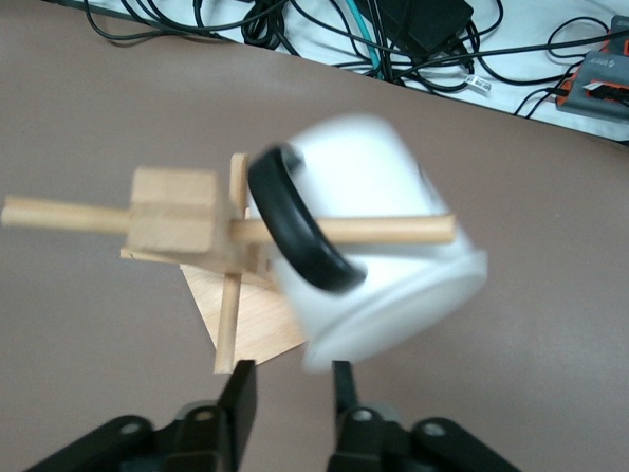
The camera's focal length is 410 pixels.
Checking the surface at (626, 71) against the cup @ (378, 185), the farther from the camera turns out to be the surface at (626, 71).
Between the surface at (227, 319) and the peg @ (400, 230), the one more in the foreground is the peg @ (400, 230).
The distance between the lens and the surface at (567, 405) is 44.4cm.
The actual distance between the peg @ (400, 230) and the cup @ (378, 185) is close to 3.3cm.
